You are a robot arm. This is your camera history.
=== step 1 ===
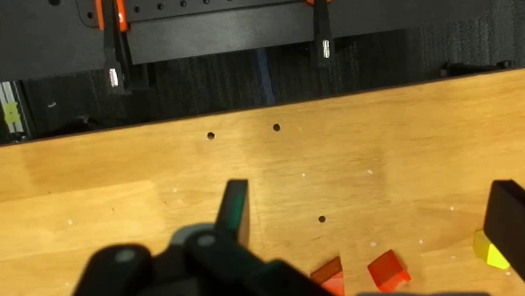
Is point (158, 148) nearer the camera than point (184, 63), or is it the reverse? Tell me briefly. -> Point (158, 148) is nearer.
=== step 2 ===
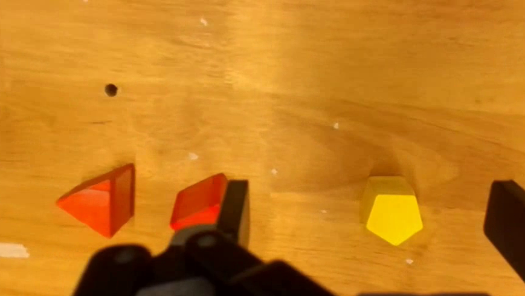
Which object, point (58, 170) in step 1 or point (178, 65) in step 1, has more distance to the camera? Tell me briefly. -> Point (178, 65) in step 1 is more distant.
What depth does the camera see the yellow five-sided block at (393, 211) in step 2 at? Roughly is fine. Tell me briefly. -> 1 foot or so.
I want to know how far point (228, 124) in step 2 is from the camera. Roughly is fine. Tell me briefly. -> 1 foot or so.
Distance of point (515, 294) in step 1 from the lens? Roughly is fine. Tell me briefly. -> Somewhere near 2 feet.
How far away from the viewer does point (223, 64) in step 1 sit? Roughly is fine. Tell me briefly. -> Estimated at 5 feet.
